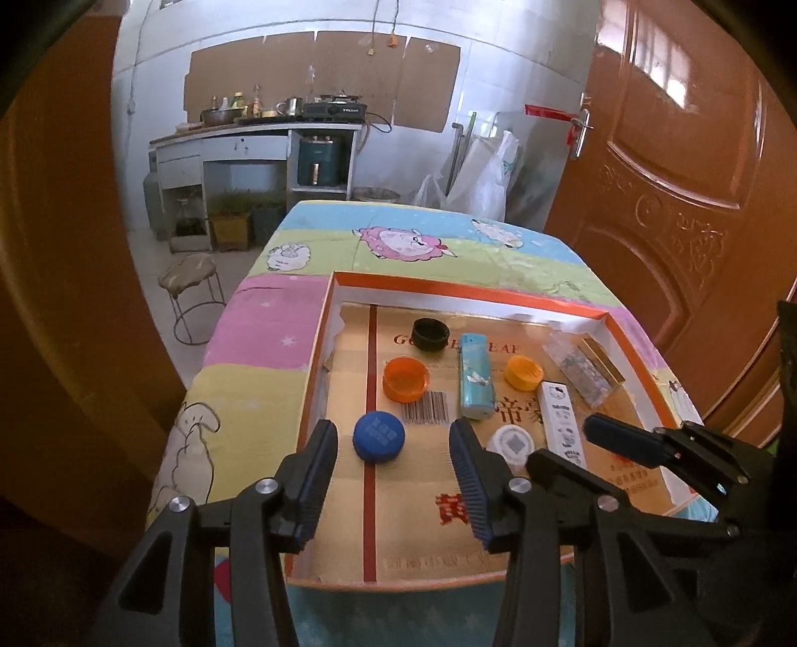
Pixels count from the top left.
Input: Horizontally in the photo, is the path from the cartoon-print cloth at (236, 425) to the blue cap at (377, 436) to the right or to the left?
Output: Right.
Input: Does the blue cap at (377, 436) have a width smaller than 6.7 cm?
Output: Yep.
